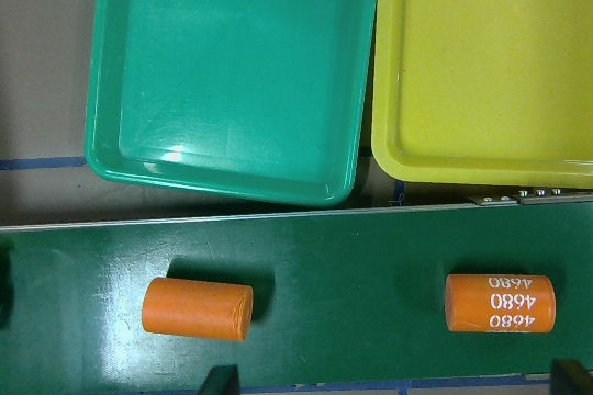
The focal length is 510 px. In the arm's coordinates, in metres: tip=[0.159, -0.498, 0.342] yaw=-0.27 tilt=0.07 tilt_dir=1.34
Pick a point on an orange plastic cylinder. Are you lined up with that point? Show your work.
Orange plastic cylinder: pixel (481, 302)
Going straight down, the gripper lands at: (370, 246)
Offset right in the picture ≈ 0.088 m
Offset up in the picture ≈ -0.043 m
Picture right, in the arm's axes = (cos(yaw), sin(yaw)) = (cos(-0.27), sin(-0.27)) = (0.964, -0.267)
Picture up, in the arm's axes = (-sin(yaw), cos(yaw)) = (0.267, 0.964)
Move = offset right × picture right + offset up × picture up = 0.088 × (0.964, -0.267) + (-0.043) × (0.267, 0.964) = (0.073, -0.065) m
New position = tip + move = (0.159, -0.498) + (0.073, -0.065) = (0.232, -0.563) m
Length of the move = √(0.073² + (-0.065)²) = 0.098 m
Lined up (within 0.02 m)? 0.098 ≥ 0.02, so no
